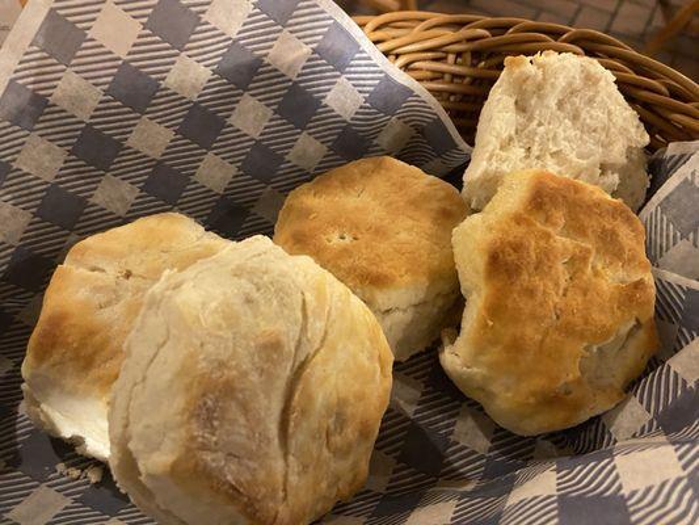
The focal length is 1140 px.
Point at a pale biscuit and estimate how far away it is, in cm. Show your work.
Location: (99, 320)
Edge pixels: (41, 425), (167, 213)
Apparent size = √((167 - 41)² + (425 - 213)²) = 247 px
Actual size ≈ 6.8 cm
Depth = focal length × actual size / apparent size = 1140 × 6.8 / 247 = 31.4 cm
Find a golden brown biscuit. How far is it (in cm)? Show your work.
Location: (551, 302)
Edge pixels: (535, 433), (561, 179)
Apparent size = √((561 - 535)² + (433 - 179)²) = 255 px
Actual size ≈ 7.1 cm
Depth = focal length × actual size / apparent size = 1140 × 7.1 / 255 = 31.7 cm
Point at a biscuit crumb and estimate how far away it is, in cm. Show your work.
Location: (81, 473)
Edge pixels: (57, 469), (102, 474)
Apparent size = √((102 - 57)² + (474 - 469)²) = 45 px
Actual size ≈ 1.3 cm
Depth = focal length × actual size / apparent size = 1140 × 1.3 / 45 = 32.9 cm
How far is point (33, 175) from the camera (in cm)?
32.8
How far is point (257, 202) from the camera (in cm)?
36.6
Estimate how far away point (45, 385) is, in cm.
30.9
